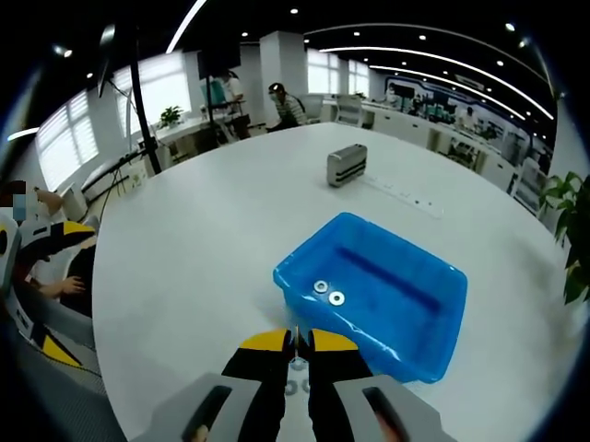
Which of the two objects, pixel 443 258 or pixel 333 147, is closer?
pixel 443 258

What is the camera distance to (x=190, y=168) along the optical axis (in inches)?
20.02

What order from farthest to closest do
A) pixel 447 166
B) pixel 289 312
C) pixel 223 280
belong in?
pixel 447 166 → pixel 223 280 → pixel 289 312

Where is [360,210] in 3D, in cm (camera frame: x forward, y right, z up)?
(31.3, 10.6, 4.2)

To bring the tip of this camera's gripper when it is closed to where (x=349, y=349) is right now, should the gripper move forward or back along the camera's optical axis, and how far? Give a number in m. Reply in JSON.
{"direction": "back", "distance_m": 0.049}

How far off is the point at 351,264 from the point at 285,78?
431.3cm

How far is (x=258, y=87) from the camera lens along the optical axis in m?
3.576

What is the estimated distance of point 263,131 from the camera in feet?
12.780

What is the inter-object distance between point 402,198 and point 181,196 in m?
0.470

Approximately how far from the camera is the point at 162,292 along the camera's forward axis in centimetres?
19.8

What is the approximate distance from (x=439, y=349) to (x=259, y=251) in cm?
23.0

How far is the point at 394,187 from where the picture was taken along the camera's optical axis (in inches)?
14.82

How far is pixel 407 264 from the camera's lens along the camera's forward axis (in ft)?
0.615

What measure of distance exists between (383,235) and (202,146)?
265.6cm

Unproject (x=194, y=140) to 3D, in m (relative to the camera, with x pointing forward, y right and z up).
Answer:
(2.110, -1.377, 1.269)

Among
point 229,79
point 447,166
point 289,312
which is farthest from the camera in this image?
point 229,79

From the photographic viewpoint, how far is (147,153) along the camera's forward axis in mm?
579

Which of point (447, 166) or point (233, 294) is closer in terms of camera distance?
point (233, 294)

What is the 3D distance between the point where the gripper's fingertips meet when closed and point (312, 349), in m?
0.048

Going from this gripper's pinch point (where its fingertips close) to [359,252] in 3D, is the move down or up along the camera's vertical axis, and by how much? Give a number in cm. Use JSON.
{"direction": "up", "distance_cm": 4.1}

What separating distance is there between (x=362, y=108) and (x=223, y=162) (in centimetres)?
258.9

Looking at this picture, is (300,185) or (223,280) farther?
(300,185)

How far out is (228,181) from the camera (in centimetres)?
40.8

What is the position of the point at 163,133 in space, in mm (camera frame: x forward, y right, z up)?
(1616, -1531, 1164)

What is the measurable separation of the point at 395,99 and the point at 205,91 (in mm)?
4958

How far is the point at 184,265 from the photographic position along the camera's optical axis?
23.2 centimetres

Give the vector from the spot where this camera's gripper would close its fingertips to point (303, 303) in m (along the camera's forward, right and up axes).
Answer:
(0.026, 0.001, 0.007)
